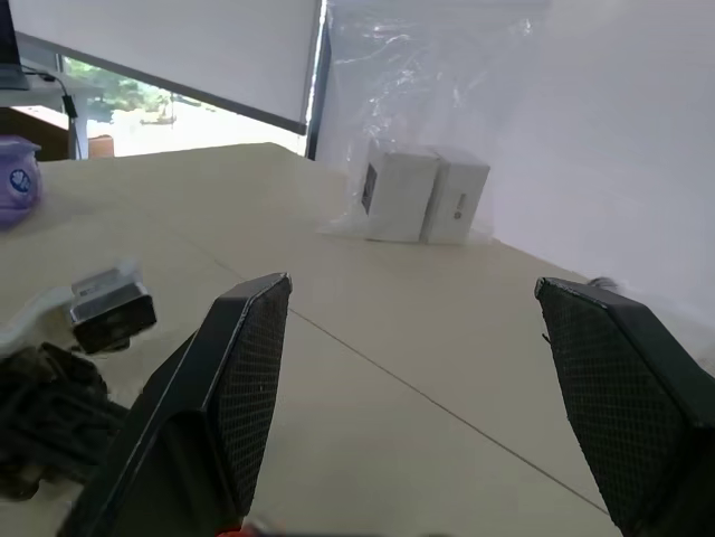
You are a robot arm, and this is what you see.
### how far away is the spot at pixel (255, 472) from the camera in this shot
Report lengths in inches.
around 3.0 in

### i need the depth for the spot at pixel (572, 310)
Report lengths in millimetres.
around 86 mm

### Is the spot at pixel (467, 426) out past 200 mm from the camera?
yes

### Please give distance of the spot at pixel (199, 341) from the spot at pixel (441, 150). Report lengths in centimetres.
around 61.0 cm

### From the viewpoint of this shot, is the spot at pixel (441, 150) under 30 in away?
yes

